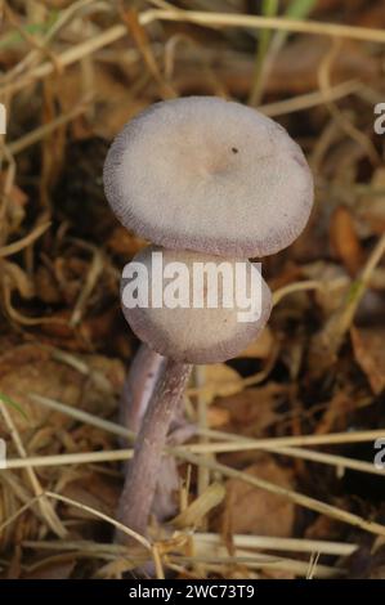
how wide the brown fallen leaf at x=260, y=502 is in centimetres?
1.2 cm
